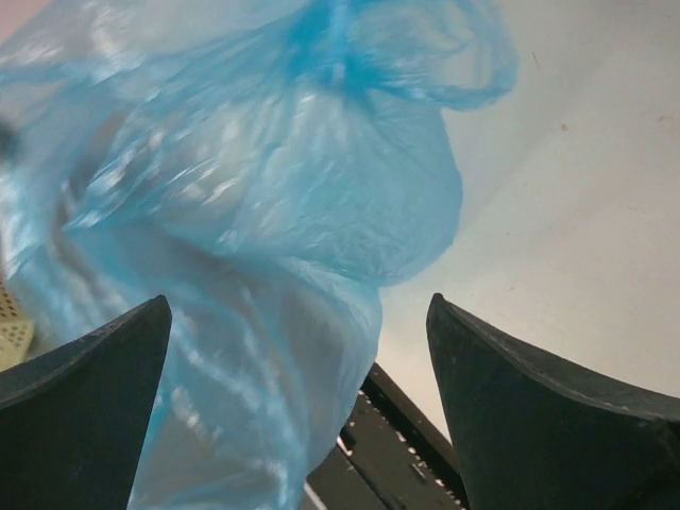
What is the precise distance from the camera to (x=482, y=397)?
0.350 feet

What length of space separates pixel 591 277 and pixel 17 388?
360 millimetres

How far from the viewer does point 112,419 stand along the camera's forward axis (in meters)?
0.099

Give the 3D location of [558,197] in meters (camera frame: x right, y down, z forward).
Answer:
(0.161, -0.043, 0.354)

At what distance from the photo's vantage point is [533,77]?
360 mm

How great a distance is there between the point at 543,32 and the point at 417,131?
11.5 cm

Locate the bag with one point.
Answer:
[251, 181]

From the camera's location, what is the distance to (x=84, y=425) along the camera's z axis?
0.086 meters

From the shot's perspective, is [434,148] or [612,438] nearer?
[612,438]

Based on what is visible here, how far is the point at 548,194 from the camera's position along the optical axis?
1.171 ft

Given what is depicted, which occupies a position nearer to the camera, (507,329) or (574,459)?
(574,459)

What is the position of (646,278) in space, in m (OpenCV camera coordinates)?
(0.208, 0.016, 0.328)

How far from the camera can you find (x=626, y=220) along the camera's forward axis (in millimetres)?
334

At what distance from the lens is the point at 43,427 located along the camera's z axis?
0.071 meters

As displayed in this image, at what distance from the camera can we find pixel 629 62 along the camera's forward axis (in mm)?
331

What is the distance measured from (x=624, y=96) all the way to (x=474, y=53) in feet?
0.374

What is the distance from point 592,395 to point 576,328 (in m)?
0.304
